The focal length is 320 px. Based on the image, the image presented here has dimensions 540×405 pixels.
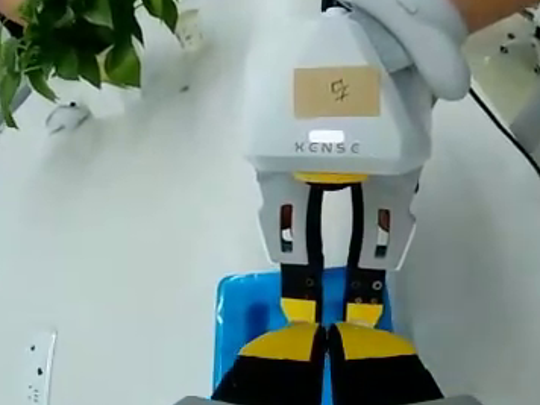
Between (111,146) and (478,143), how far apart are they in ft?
1.752

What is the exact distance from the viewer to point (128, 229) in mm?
360

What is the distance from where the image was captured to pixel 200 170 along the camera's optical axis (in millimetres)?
390

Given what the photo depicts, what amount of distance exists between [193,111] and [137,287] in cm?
28.2

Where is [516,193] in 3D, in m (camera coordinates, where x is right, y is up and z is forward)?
(0.262, 0.005, 0.270)

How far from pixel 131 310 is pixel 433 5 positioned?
1.108ft

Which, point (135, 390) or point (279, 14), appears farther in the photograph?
point (279, 14)

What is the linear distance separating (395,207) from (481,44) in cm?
246.4

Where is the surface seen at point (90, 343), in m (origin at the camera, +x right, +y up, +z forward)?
(-0.196, -0.149, 0.278)

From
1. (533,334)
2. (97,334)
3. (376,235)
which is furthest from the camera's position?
(97,334)

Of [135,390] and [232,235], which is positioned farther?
[232,235]

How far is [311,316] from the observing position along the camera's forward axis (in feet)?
0.579

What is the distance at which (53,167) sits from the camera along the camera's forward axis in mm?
486

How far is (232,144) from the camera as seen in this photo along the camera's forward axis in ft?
1.337

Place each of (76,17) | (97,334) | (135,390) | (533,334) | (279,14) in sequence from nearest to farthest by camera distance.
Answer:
(533,334), (135,390), (97,334), (76,17), (279,14)

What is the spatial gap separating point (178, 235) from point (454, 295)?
0.278m

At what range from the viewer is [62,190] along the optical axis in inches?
17.29

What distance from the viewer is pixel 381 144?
8.9 cm

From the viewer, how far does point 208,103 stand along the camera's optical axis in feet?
1.577

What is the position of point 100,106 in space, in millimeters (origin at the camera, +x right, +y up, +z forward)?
(-325, 169, 525)

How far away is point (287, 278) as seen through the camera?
0.178m

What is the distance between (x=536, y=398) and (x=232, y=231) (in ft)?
1.071

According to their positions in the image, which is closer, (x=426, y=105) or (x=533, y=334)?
(x=426, y=105)
